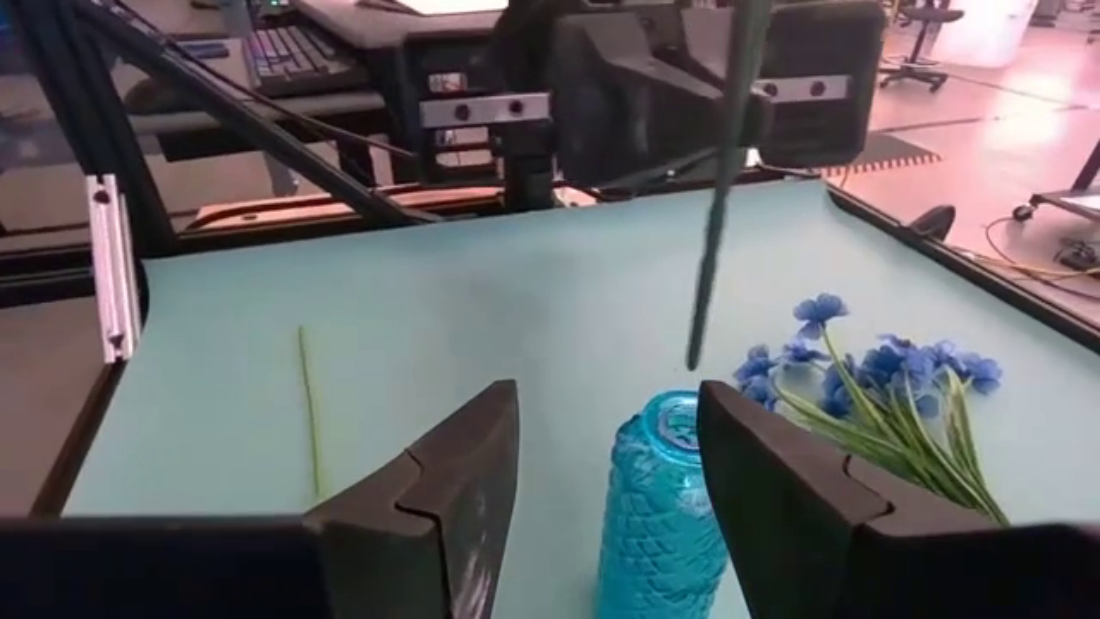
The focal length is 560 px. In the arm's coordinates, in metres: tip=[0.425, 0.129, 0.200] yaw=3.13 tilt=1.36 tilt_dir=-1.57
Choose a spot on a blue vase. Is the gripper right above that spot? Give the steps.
Blue vase: at (660, 499)
Spot straight below the gripper: below the picture
Gap right in the picture ≈ 0.022 m
Gap up in the picture ≈ 0.042 m
Picture right, in the arm's axes = (cos(yaw), sin(yaw)) = (cos(3.13), sin(3.13)) = (-1.000, 0.012)
Picture up, in the arm's axes = (-sin(yaw), cos(yaw)) = (-0.012, -1.000)
Move = gap right × picture right + gap up × picture up = 0.022 × (-1.000, 0.012) + 0.042 × (-0.012, -1.000) = (-0.023, -0.042) m
Goal = tip + move = (0.425, 0.129) + (-0.023, -0.042) = (0.402, 0.087) m
Distance to move = √((-0.023)² + (-0.042)²) = 0.048 m
Lined up (within 0.02 m)? 0.048 ≥ 0.02, so no
